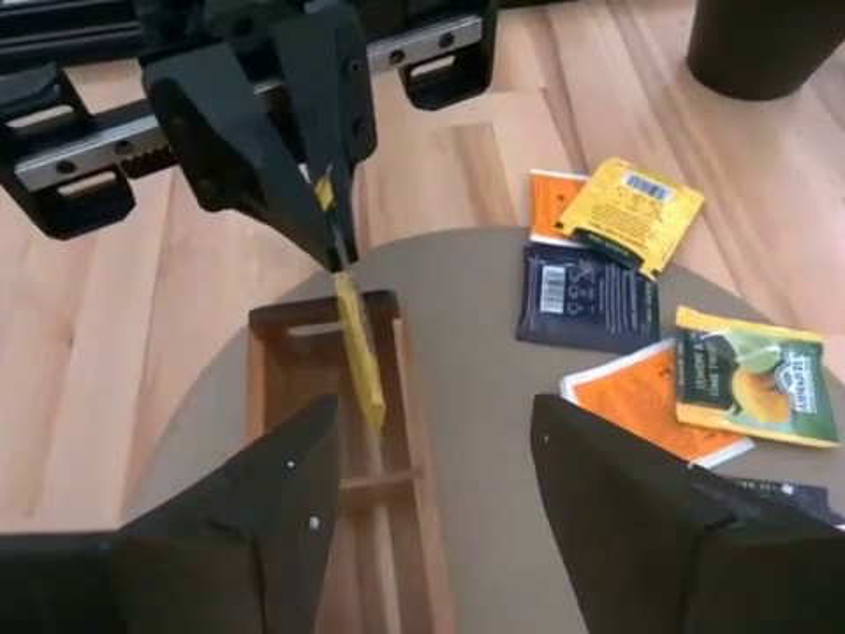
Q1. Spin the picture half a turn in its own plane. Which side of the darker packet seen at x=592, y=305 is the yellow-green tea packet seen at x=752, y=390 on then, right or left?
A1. Left.

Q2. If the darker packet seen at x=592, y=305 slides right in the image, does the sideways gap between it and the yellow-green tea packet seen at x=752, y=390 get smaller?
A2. Yes.

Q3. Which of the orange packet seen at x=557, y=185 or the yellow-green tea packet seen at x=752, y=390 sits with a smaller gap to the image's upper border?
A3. The orange packet.

